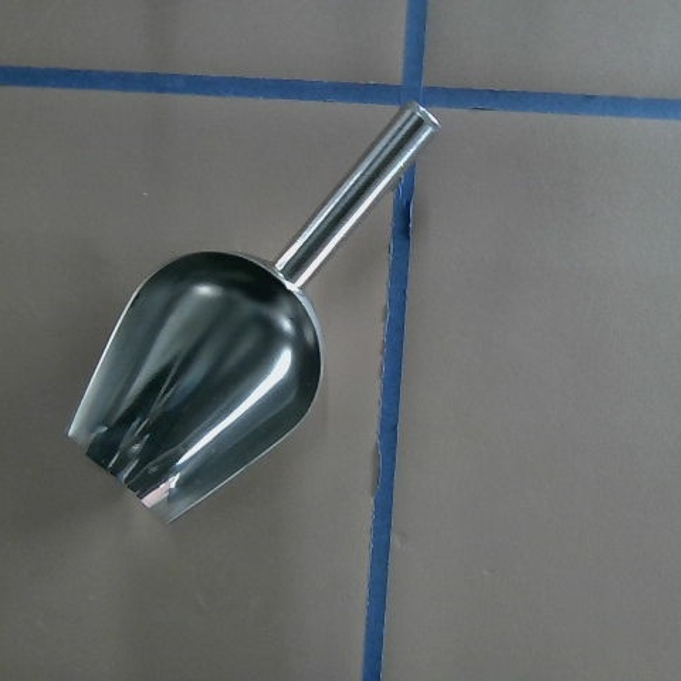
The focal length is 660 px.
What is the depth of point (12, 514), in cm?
35.6
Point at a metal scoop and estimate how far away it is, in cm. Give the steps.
Position in the image: (210, 369)
Endpoints: (116, 476), (426, 110)
Size in pixels = √((426 − 116)² + (476 − 110)²) = 480 px
Real size ≈ 23.2 cm
Distance from the camera = focal length × real size / size in pixels = 660 × 23.2 / 480 = 31.9 cm
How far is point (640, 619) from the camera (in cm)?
34.7
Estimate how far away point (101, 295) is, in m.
0.345
